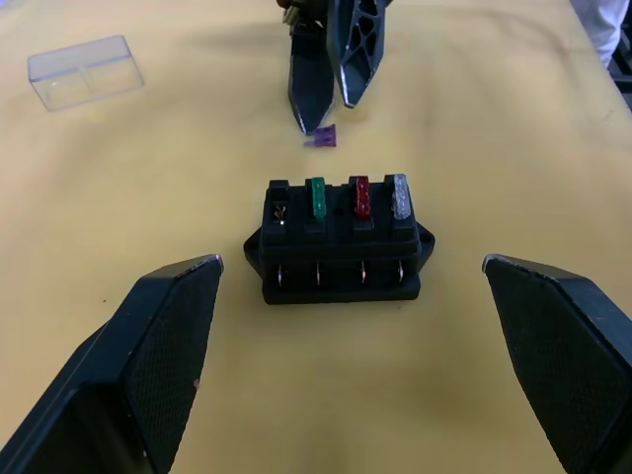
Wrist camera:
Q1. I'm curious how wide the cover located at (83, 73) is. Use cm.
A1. 3.8 cm

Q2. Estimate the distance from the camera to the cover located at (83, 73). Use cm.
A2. 25.1 cm

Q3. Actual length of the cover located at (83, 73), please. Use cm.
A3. 6.3 cm

